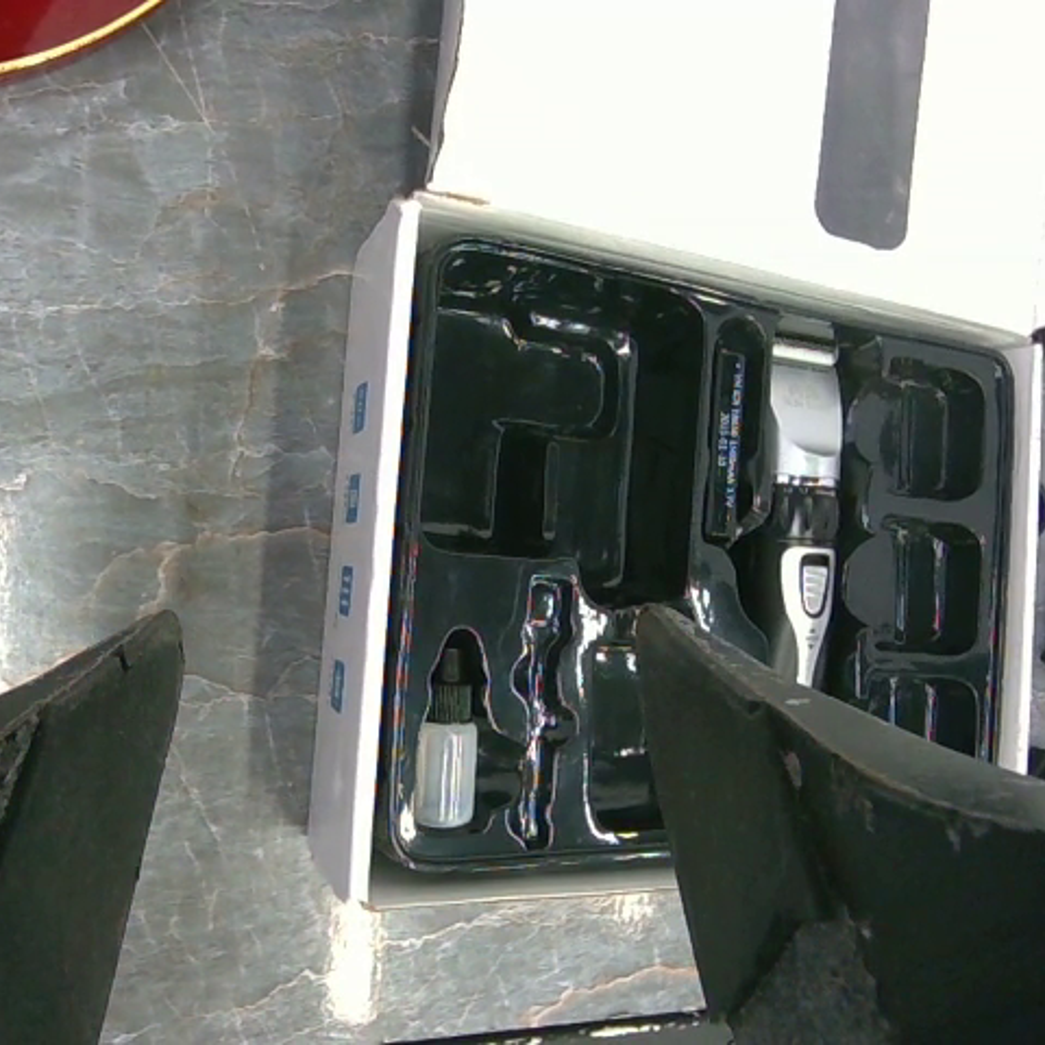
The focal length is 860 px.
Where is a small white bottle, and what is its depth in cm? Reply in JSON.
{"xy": [445, 763], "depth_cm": 25.8}
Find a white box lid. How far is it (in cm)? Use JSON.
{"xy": [649, 125], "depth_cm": 26.9}
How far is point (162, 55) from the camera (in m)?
0.282
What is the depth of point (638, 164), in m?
0.268
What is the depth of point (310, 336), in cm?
29.9
